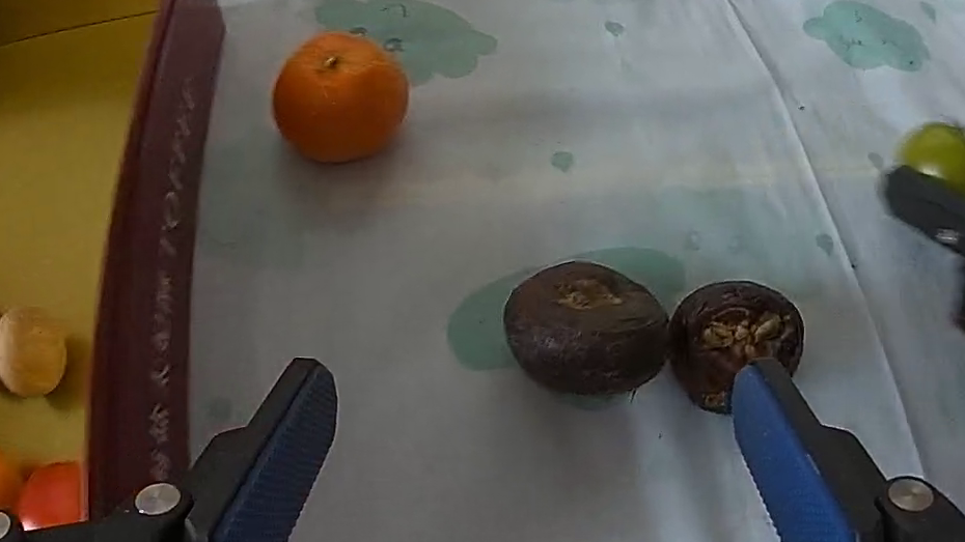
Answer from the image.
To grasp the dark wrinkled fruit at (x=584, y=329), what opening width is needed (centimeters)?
around 3.9 cm

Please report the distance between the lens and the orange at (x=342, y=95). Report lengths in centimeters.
around 17.1 cm

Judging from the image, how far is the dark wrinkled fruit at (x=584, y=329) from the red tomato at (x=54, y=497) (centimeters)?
around 13.5 cm

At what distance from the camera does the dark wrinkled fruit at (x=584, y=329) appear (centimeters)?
around 14.4 cm

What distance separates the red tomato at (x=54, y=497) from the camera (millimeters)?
around 105 mm

